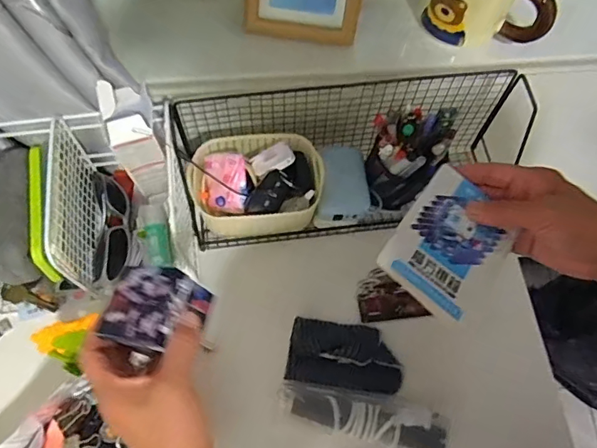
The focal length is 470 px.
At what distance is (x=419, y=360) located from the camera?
0.561 m

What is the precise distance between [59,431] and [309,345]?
10.75 inches

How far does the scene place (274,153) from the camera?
60.0 centimetres

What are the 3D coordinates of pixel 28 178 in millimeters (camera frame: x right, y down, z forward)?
(-304, -51, 527)

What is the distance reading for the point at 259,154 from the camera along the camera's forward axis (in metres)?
0.605

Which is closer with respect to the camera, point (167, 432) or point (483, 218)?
point (167, 432)

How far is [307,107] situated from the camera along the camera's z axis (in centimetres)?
55.4

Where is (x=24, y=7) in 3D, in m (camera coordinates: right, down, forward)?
(-0.202, -0.160, 0.345)

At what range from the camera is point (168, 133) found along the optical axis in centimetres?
49.5

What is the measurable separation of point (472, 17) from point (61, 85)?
0.413m

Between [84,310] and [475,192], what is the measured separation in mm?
455

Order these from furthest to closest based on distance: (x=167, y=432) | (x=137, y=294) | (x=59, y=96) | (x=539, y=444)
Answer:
(x=539, y=444), (x=59, y=96), (x=137, y=294), (x=167, y=432)

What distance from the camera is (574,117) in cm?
102.9

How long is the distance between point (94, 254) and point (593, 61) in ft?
2.052

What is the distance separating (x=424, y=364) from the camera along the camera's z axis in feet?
1.832

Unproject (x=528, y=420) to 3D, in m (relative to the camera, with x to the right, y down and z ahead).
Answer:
(0.257, 0.220, 0.536)

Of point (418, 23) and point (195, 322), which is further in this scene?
point (418, 23)

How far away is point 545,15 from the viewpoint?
47.1 centimetres

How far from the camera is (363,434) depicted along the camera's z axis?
1.677ft

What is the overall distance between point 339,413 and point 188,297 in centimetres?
24.8

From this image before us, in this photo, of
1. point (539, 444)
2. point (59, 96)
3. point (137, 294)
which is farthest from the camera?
point (539, 444)

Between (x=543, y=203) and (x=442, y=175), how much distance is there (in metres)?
0.079
